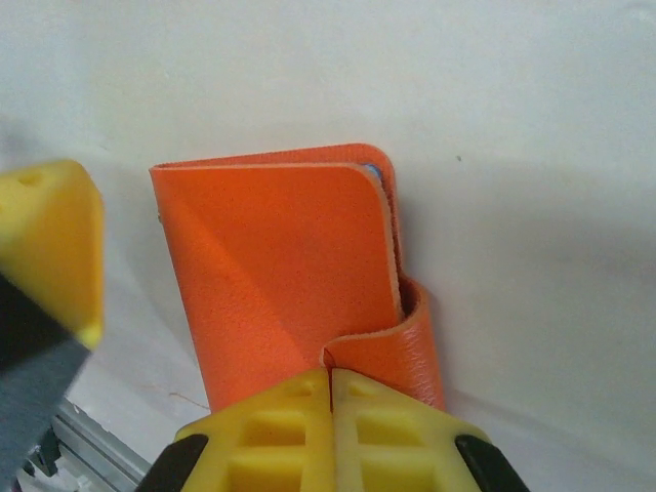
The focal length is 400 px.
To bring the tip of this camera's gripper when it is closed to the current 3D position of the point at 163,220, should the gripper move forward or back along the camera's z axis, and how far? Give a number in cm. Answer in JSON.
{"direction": "forward", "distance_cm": 2.4}

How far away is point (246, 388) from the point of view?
122 mm

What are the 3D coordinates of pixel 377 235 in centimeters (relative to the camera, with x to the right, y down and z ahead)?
(1.0, -0.2, 8.1)

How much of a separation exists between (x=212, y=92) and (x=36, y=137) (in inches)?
4.07

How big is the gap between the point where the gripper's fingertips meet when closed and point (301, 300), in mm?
22

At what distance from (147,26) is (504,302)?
0.11 meters

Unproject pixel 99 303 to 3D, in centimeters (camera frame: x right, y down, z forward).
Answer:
(-5.1, 1.3, 9.0)

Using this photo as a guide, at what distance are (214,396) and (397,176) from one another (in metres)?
0.10

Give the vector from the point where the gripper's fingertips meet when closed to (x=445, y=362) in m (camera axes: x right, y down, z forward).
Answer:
(0.027, -0.006, 0.000)

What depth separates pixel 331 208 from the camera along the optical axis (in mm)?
84

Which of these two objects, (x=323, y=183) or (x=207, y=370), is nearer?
(x=323, y=183)

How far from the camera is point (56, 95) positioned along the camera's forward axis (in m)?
0.14

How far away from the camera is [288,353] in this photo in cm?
10.6

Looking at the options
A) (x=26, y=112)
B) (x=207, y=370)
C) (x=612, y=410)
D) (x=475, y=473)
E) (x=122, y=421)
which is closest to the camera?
(x=475, y=473)

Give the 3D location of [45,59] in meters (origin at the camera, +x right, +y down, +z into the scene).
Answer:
(-0.098, -0.065, 0.139)

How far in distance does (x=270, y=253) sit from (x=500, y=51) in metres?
0.06

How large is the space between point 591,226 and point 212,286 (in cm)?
9.1

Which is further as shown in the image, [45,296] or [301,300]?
[301,300]

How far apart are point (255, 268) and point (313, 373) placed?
0.100 ft

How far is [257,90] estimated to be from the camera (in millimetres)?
96

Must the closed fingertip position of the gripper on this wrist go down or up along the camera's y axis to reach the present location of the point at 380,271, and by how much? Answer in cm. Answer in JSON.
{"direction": "up", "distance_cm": 2.8}

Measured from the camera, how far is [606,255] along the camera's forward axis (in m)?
0.07

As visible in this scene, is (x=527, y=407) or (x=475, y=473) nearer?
(x=475, y=473)

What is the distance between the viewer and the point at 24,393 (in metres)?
0.08

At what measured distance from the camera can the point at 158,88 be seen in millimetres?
114

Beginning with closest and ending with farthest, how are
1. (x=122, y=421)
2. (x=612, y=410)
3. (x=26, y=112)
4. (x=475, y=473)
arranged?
1. (x=475, y=473)
2. (x=612, y=410)
3. (x=26, y=112)
4. (x=122, y=421)

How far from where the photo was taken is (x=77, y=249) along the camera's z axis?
3.33 inches
